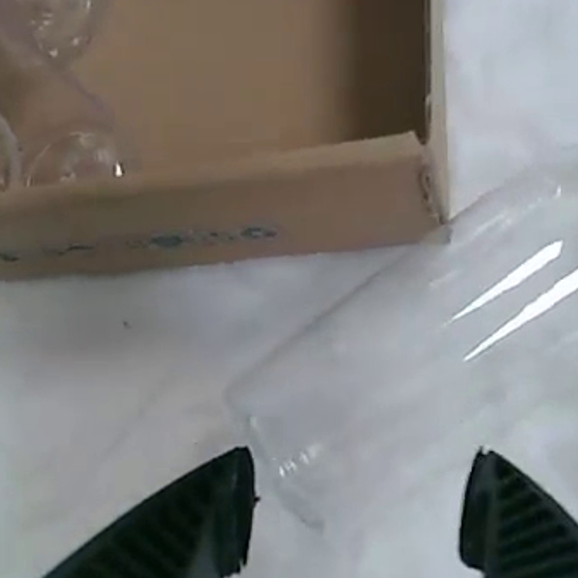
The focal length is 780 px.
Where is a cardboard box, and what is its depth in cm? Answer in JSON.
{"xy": [270, 79], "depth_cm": 21.3}
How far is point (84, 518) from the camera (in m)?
0.212
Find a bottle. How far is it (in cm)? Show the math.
Position in the image: (571, 259)
Edge pixels: (450, 240), (564, 390)
Apparent size = √((564 - 450)² + (390 - 240)²) = 188 px
True size ≈ 4.5 cm
Distance = focal length · true size / apparent size = 780 · 4.5 / 188 = 18.7 cm
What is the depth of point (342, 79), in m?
0.206
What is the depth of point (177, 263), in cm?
20.7
